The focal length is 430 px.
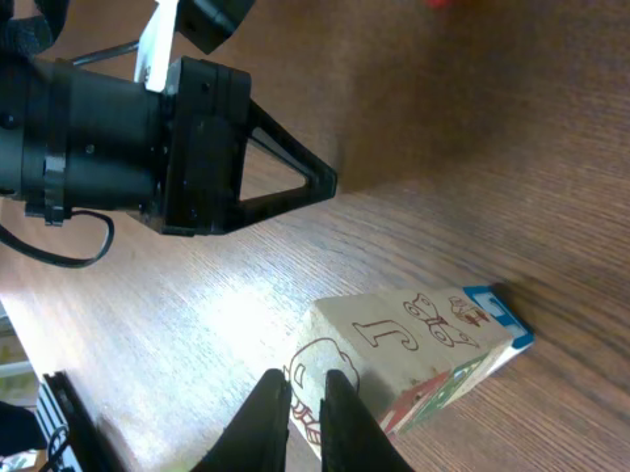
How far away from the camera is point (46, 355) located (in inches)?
21.42

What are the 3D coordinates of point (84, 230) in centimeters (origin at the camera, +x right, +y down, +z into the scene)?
(-26.6, -0.7, 48.2)

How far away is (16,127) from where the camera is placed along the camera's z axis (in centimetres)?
14.3

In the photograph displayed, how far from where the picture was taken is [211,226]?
183 millimetres

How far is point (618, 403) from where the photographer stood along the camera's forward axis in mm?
163

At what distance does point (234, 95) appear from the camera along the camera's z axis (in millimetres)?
161

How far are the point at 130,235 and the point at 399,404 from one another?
0.372 meters

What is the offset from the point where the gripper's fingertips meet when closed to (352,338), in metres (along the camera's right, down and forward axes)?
(0.012, -0.009, 0.011)

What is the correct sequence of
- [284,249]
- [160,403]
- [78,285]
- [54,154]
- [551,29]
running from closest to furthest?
[54,154], [551,29], [284,249], [160,403], [78,285]

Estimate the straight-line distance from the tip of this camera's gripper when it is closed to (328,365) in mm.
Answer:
12

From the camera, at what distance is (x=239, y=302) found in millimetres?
303

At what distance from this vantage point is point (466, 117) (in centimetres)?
20.4

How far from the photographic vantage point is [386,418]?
0.100 metres

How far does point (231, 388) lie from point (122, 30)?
0.380m

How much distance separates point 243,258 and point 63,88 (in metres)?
0.172

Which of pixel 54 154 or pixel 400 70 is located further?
pixel 400 70

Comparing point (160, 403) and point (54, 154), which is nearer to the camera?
point (54, 154)

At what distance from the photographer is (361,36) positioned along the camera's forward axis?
0.245 meters

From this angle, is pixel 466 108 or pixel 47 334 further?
pixel 47 334

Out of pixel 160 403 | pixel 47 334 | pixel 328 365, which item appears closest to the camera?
pixel 328 365

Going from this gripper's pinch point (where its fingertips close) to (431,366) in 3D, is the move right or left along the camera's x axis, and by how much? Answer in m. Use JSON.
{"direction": "right", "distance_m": 0.033}

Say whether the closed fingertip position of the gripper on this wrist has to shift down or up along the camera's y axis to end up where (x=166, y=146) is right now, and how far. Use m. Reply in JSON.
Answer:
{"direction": "up", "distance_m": 0.069}

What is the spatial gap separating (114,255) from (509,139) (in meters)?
0.385

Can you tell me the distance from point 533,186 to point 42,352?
0.615 m

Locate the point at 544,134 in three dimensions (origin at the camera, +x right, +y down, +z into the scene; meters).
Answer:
(0.097, -0.043, 0.183)

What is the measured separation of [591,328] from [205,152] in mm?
165

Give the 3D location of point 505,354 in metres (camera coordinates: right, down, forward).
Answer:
(0.075, 0.047, 0.170)
